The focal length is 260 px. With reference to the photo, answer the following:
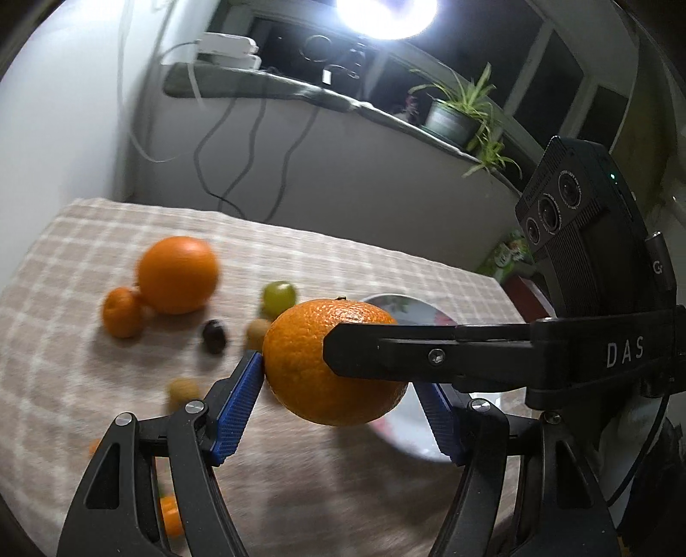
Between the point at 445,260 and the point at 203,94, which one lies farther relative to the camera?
the point at 445,260

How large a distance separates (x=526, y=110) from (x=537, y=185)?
195.5 cm

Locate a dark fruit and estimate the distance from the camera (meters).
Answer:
[213,335], 0.180 meters

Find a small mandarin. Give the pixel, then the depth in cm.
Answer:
(122,311), 14.7 cm

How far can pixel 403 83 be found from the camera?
1029mm

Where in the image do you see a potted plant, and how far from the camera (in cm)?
[455,116], 57.0 cm

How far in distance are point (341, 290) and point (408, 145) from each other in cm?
46.9

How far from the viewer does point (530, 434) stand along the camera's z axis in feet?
0.184

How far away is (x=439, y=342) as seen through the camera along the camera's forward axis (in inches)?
2.65

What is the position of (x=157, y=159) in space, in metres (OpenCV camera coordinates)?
(-0.410, -0.285, 0.446)

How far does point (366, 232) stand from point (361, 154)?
23.3cm

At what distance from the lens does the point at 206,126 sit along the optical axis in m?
0.425

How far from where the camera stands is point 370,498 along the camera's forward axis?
0.141m

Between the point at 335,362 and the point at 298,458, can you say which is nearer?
the point at 335,362

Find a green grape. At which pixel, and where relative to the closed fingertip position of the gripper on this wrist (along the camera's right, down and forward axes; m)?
[279,296], offset (-0.052, -0.025, 0.097)

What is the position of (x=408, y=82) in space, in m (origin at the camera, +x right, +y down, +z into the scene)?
(0.359, -1.037, 1.026)

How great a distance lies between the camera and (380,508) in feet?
0.447

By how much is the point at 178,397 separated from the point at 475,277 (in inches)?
20.70

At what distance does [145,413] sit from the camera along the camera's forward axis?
0.417 ft

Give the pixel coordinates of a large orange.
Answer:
(300, 369)

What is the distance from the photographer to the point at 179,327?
189mm

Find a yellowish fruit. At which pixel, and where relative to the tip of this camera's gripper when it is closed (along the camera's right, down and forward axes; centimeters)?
(183, 390), offset (-9.9, 3.3, 0.8)

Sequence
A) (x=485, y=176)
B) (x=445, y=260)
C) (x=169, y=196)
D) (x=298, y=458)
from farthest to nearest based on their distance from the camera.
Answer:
(x=445, y=260) > (x=485, y=176) > (x=169, y=196) > (x=298, y=458)
